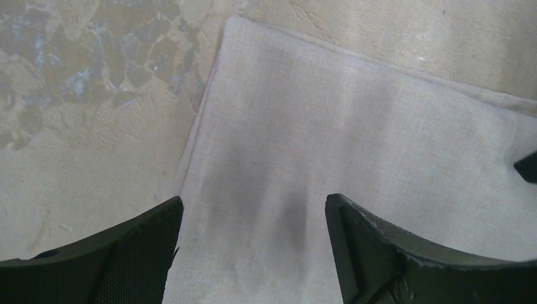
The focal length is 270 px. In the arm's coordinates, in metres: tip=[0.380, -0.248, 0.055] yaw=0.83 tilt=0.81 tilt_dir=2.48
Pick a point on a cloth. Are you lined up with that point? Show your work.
Cloth: pixel (321, 123)
Where the gripper would land if lowered vertically: (265, 190)
Gap right in the picture ≈ 0.037 m
Gap up in the picture ≈ 0.046 m
Picture right, in the arm's axes = (cos(yaw), sin(yaw)) = (cos(0.83), sin(0.83)) = (0.675, 0.738)
Picture up, in the arm's axes = (-sin(yaw), cos(yaw)) = (-0.738, 0.675)
Move = gap right × picture right + gap up × picture up = 0.037 × (0.675, 0.738) + 0.046 × (-0.738, 0.675) = (-0.009, 0.058) m
New position = tip + move = (0.380, -0.248) + (-0.009, 0.058) = (0.371, -0.190) m
Length of the move = √((-0.009)² + 0.058²) = 0.059 m
Lined up (within 0.02 m)? 0.059 ≥ 0.02, so no
